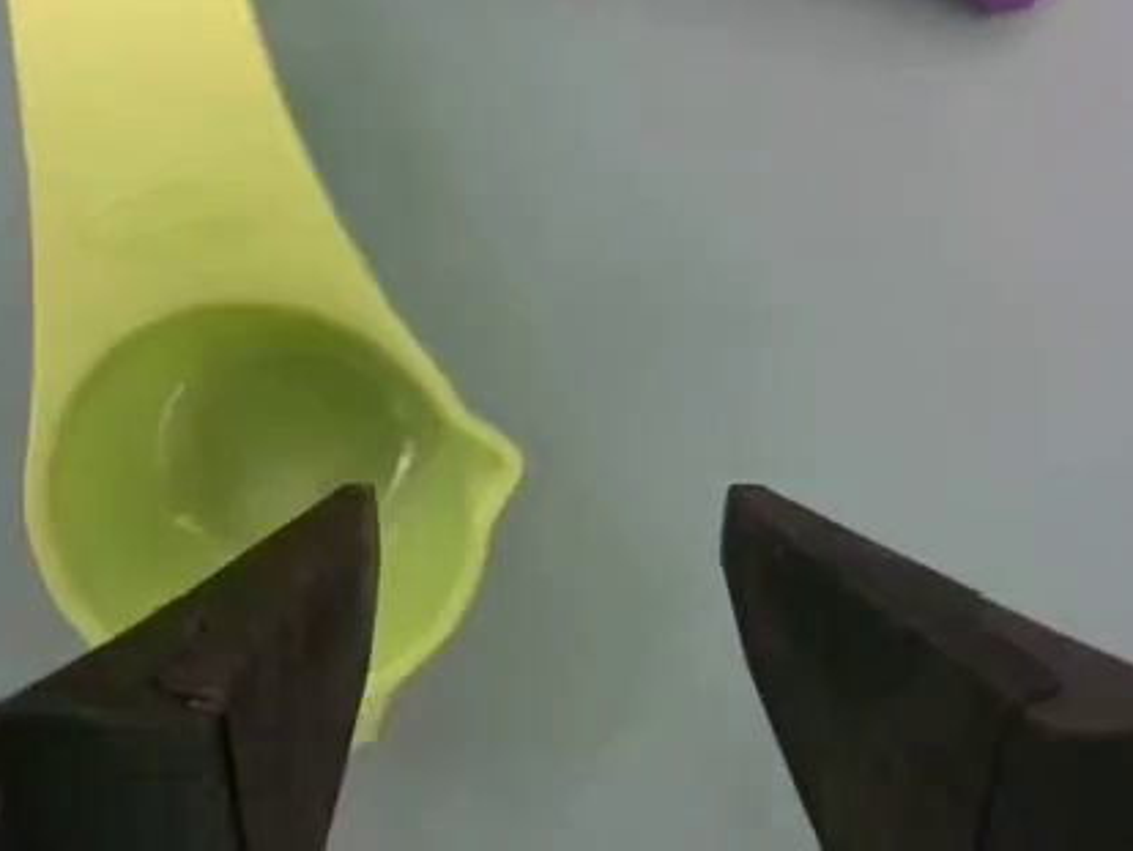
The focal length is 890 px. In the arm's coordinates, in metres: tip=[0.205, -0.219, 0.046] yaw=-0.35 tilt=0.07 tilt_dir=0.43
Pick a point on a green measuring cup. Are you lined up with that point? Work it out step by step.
Green measuring cup: pixel (233, 452)
Going straight down, the gripper lands at: (513, 379)
Error right in the image ~ -0.052 m
Error up in the image ~ -0.014 m
Image right, in the arm's axes = (cos(yaw), sin(yaw)) = (cos(-0.35), sin(-0.35)) = (0.939, -0.343)
Image up, in the arm's axes = (-sin(yaw), cos(yaw)) = (0.343, 0.939)
Move = error right * image right + error up * image up = -0.052 * (0.939, -0.343) + (-0.014) * (0.343, 0.939) = (-0.054, 0.005) m
Goal = tip + move = (0.205, -0.219) + (-0.054, 0.005) = (0.151, -0.214) m
Length of the move = sqrt((-0.054)**2 + 0.005**2) = 0.054 m
Lined up (within 0.02 m)? 0.054 >= 0.02, so no
